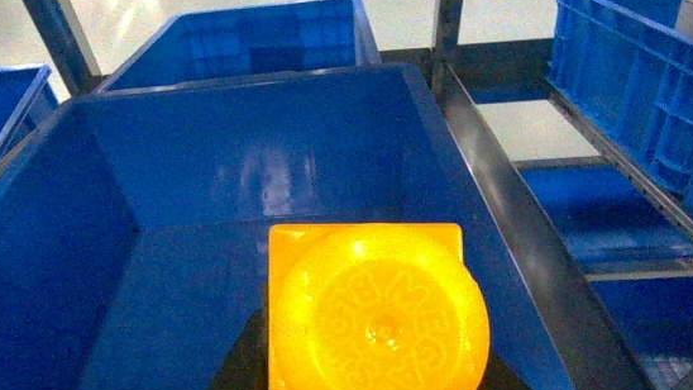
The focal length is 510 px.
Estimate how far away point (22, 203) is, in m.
0.404
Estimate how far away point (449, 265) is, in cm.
6.9
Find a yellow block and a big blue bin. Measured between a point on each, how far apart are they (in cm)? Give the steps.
Yellow block: pixel (380, 319), depth ≈ 6.6 cm
Big blue bin: pixel (296, 37), depth ≈ 91.0 cm
Offset in the image plane ≈ 33.3 cm
Depth offset = 91.0 − 6.6 = 84.4 cm
Distance = √(offset in the image plane² + depth offset²) = √(33.3² + 84.4²) = 90.7 cm
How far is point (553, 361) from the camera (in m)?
0.217
